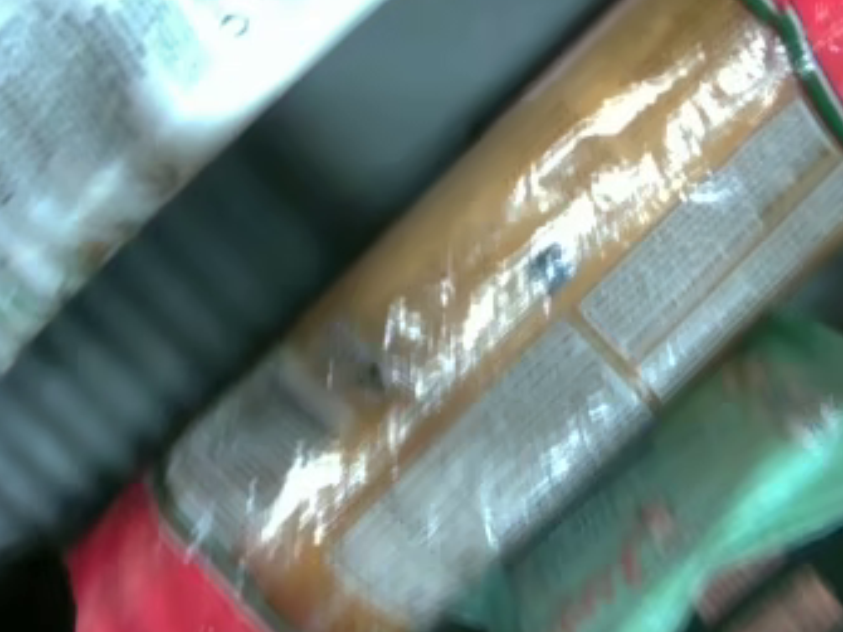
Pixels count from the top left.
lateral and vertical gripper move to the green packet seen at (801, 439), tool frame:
Right by 6.8 cm; down by 3.1 cm
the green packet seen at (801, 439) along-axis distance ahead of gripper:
7.1 cm
